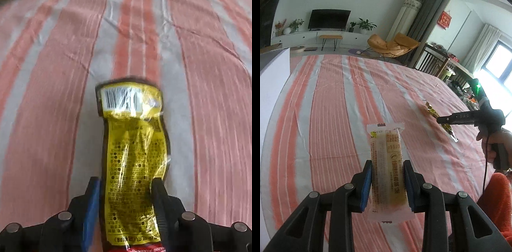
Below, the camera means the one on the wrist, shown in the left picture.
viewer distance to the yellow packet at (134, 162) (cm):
12
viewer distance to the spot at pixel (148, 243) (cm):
10
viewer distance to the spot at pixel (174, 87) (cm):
19
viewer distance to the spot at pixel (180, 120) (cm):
17
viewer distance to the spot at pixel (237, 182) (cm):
14
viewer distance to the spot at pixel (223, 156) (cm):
15
